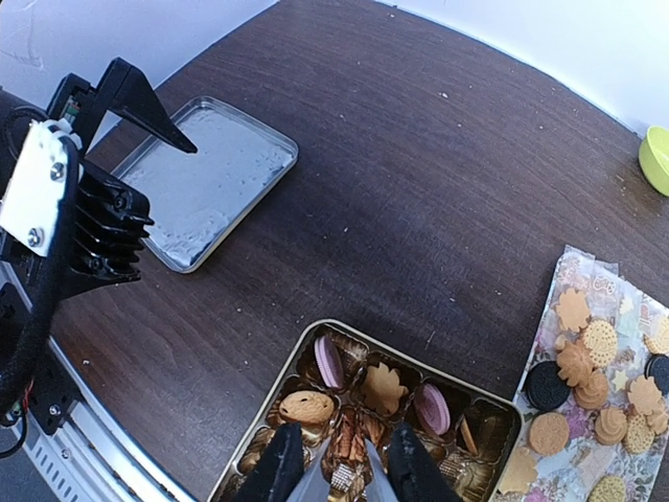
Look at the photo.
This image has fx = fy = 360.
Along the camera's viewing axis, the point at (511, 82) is 44 centimetres out.
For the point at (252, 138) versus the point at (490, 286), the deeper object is the point at (252, 138).
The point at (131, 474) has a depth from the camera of 24 centimetres.
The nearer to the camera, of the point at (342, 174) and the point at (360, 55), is the point at (342, 174).
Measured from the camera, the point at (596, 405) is 25 centimetres away.
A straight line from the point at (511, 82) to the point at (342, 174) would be 31 centimetres long.
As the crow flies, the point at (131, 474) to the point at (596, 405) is 44 centimetres.
